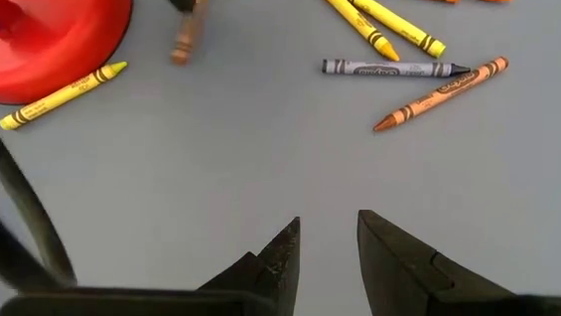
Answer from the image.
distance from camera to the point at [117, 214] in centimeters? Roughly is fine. 20 cm.
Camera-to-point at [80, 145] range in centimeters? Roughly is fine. 22 cm.
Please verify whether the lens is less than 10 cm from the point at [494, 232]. No.
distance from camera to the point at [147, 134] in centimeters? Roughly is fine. 21 cm.
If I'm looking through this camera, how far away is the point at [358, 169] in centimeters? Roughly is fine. 19 cm.
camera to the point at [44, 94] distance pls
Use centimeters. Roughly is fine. 22 cm.
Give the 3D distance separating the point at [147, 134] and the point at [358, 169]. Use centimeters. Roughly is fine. 14 cm.
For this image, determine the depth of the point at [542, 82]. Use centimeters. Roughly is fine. 19 cm.
